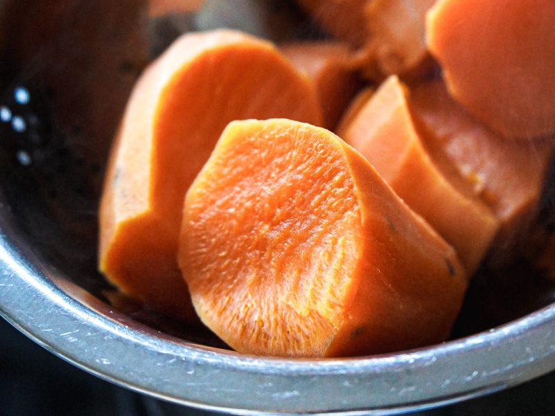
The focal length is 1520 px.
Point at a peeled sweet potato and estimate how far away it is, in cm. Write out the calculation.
Pixel: (182, 149)
Edges: (111, 281), (246, 34)
Size in pixels = √((246 − 111)² + (281 − 34)²) = 281 px
Physical size ≈ 8.4 cm
Depth = focal length × physical size / size in pixels = 1520 × 8.4 / 281 = 45.4 cm
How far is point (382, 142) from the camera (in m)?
0.443
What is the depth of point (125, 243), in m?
0.440
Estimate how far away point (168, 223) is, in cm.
43.8
